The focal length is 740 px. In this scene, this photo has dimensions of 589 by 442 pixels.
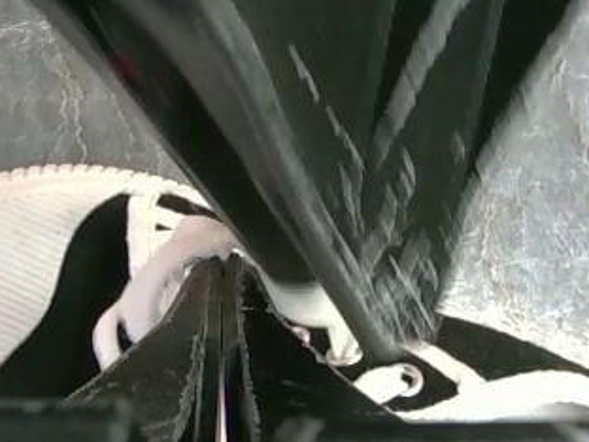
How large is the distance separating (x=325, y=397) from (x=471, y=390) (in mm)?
88

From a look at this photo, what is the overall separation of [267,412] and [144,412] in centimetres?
1.3

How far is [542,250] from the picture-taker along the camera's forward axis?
0.853 ft

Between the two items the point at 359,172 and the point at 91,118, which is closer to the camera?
the point at 359,172

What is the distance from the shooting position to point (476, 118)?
0.362ft

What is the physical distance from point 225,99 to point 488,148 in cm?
4.9

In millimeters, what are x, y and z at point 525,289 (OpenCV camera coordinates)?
(77, 23, 255)

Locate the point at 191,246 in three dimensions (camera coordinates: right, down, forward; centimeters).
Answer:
(-2.1, 0.5, 14.6)

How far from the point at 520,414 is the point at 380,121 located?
0.093 m

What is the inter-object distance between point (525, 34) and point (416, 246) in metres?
0.034

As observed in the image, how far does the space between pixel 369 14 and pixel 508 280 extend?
7.14 inches

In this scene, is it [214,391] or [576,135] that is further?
[576,135]

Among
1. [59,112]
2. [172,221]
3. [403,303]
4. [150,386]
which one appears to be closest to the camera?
[150,386]

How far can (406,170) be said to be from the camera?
105 millimetres

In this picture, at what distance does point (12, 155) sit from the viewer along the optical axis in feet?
0.780

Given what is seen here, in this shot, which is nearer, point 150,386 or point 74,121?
point 150,386

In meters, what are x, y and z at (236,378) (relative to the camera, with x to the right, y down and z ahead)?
(-0.007, 0.019, 0.091)

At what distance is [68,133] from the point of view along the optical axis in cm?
24.3

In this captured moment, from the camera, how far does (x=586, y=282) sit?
10.21 inches

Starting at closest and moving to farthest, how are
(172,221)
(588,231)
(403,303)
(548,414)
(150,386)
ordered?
(150,386)
(403,303)
(548,414)
(172,221)
(588,231)

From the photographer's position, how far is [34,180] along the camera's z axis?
7.94 inches

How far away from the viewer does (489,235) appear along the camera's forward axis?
0.848 feet

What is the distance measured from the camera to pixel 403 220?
10.9cm
